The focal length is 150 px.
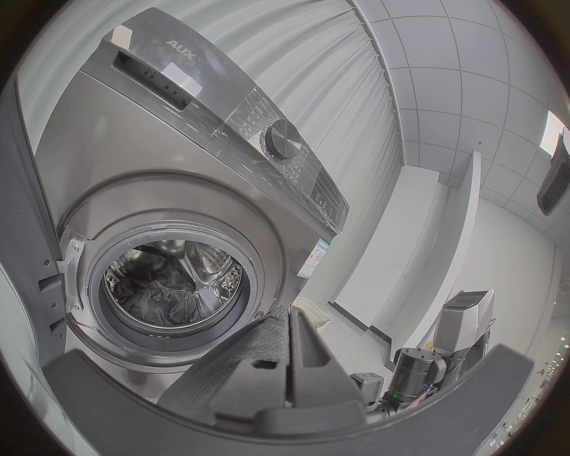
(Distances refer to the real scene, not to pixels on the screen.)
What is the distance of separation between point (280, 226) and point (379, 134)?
1953 mm

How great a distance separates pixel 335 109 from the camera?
3.029 ft

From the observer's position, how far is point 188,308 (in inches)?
17.51

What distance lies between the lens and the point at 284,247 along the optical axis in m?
0.311

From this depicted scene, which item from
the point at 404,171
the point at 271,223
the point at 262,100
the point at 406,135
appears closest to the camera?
the point at 262,100

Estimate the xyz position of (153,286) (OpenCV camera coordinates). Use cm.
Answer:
(-44.1, 19.8, 40.1)

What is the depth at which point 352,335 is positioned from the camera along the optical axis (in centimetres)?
161.5

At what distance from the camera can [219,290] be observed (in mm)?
568

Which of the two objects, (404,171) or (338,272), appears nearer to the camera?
(338,272)

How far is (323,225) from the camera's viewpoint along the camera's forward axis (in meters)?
0.362

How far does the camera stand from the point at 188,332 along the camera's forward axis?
30.8 centimetres

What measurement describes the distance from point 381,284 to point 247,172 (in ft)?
8.444

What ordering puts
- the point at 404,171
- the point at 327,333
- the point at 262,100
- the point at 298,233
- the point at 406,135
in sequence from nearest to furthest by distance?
the point at 262,100
the point at 298,233
the point at 327,333
the point at 406,135
the point at 404,171

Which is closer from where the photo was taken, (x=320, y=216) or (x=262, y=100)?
(x=262, y=100)

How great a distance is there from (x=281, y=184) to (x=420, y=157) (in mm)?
3233

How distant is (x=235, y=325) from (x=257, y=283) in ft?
0.437

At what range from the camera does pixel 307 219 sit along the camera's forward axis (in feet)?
1.036

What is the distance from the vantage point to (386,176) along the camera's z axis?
6.468ft

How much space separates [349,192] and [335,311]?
72.54 inches

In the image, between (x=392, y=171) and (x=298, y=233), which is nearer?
(x=298, y=233)

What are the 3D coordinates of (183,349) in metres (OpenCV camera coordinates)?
(-0.233, 0.280, 0.256)

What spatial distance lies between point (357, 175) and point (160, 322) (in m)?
1.703

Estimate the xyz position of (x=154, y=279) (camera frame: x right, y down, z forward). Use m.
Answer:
(-0.480, 0.191, 0.449)
